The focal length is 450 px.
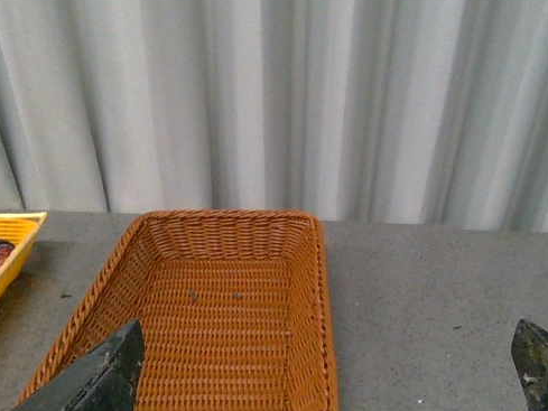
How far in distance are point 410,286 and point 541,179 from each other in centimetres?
30.5

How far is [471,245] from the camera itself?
2.175ft

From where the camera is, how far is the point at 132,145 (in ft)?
2.271

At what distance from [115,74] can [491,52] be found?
52.7 centimetres

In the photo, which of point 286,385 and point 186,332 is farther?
point 186,332

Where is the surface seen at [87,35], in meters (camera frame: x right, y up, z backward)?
(-0.259, 0.237, -0.636)

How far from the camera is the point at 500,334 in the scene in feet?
1.600

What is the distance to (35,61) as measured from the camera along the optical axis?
0.616 metres

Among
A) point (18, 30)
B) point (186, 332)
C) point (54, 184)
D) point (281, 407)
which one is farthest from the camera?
point (54, 184)

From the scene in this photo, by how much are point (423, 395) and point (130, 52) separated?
55.3 cm

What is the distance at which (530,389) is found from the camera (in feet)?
0.299

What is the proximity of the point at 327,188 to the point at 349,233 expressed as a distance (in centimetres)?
8.0

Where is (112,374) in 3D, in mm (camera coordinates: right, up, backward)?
(-30, -32, -82)

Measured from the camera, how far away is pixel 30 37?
0.602 m

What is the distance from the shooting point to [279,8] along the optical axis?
0.608 m

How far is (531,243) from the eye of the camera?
2.183 ft

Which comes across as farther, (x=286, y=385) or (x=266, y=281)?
(x=266, y=281)

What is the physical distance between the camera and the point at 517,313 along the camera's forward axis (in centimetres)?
51.9

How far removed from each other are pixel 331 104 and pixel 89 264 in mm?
410

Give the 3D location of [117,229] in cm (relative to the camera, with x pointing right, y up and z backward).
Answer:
(-24.7, -3.8, -70.5)

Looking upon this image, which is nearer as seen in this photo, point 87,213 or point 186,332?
point 186,332

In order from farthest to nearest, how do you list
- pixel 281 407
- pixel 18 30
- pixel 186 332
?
pixel 18 30, pixel 186 332, pixel 281 407

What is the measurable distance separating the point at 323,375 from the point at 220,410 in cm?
10.0
